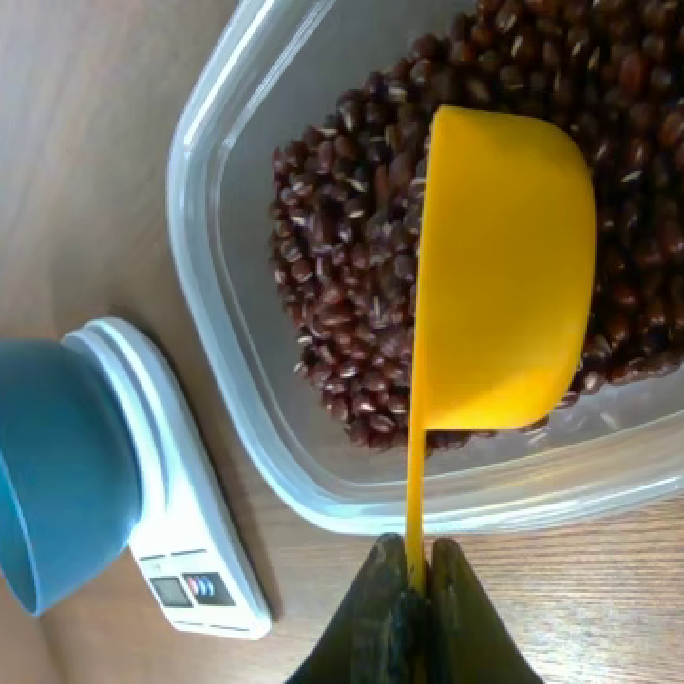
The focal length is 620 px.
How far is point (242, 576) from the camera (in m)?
0.358
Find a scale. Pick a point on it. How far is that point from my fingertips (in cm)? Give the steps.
Where the fingertips would meet: pixel (424, 567), depth ≈ 9.5 cm
Scale: pixel (189, 551), depth ≈ 38.0 cm
Ahead = object depth - fingertip depth = 38.0 - 9.5 = 28.5 cm
Right of the fingertips ≈ -14.6 cm
Down from the fingertips ≈ 9.6 cm
Total distance = sqrt(ahead^2 + right^2 + down^2) = sqrt(28.5^2 + (-14.6)^2 + 9.6^2) = 33.4 cm
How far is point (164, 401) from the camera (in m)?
0.362
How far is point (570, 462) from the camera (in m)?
0.105
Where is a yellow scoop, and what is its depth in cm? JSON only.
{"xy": [510, 206], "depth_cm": 10.4}
